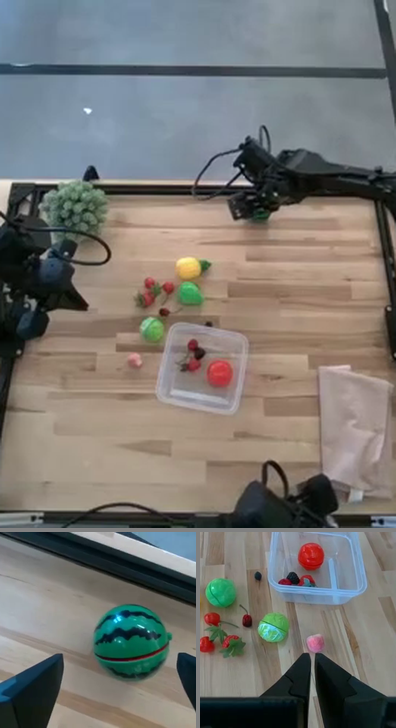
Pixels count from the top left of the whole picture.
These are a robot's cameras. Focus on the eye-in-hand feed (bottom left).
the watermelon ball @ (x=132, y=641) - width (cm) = 6
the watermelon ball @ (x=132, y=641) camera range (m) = 0.12
